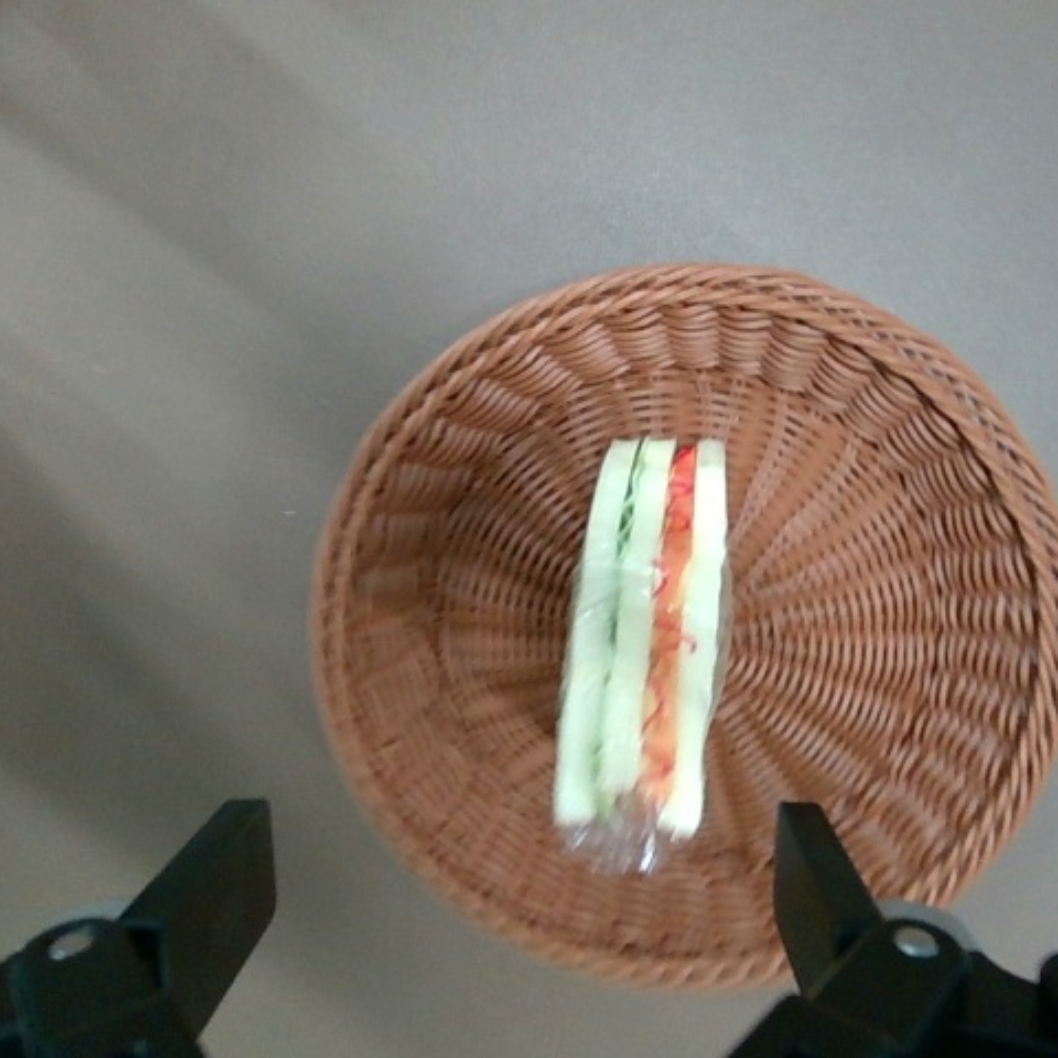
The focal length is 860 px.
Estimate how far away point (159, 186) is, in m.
0.356
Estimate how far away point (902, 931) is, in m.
0.105
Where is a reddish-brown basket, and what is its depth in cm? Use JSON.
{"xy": [904, 644], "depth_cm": 36.2}
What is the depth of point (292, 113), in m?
0.347
